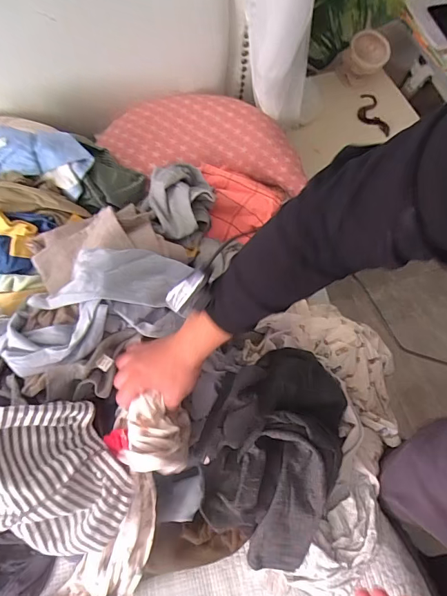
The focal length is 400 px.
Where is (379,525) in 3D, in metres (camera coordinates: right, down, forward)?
(0.292, 0.425, 0.743)

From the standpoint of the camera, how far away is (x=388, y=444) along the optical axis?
0.86 meters

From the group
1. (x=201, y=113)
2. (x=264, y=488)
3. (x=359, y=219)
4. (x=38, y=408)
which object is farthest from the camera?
(x=201, y=113)

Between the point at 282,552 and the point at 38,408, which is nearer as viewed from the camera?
the point at 38,408

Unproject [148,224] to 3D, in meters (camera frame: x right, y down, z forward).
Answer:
(-0.143, -0.140, 0.761)

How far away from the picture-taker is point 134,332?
2.067ft

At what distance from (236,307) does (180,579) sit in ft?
1.83

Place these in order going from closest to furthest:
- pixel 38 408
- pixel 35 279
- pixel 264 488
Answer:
pixel 38 408
pixel 264 488
pixel 35 279

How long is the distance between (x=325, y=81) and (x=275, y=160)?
0.64 m

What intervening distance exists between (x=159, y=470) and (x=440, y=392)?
1266 mm

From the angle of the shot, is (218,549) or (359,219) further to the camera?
(218,549)

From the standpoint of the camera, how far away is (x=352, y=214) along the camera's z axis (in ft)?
1.13

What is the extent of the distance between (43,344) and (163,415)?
0.677ft

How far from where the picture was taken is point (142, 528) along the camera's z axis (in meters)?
0.65

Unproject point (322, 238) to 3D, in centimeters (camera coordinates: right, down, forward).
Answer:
(9.4, -5.7, 38.0)

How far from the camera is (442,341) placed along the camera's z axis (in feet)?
4.99

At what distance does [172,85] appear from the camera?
103.3 cm

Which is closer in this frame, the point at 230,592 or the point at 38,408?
the point at 38,408

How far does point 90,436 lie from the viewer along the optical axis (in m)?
0.61

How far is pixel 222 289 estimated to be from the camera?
0.48m

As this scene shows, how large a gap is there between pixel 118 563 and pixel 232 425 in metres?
0.30

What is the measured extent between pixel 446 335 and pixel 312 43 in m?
1.13

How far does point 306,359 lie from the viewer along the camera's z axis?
0.72 metres
